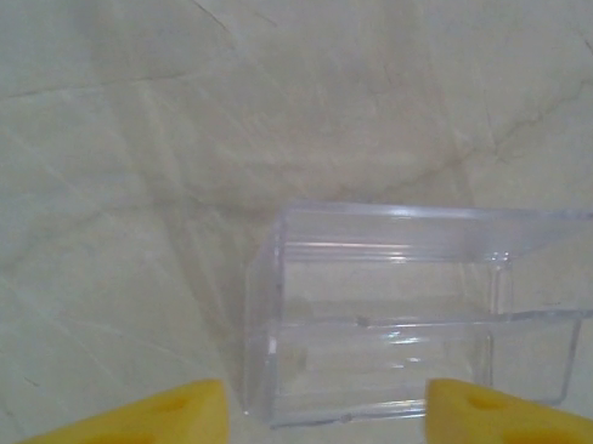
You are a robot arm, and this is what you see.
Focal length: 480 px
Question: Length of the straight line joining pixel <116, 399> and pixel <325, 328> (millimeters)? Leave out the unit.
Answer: 80

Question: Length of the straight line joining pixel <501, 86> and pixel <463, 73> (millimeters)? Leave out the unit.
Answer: 18

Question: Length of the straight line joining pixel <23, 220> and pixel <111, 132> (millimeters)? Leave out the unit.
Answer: 41

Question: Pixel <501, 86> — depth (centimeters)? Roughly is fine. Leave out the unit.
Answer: 20

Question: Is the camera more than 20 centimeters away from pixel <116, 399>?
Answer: No.

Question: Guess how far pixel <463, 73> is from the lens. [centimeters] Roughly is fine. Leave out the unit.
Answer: 19

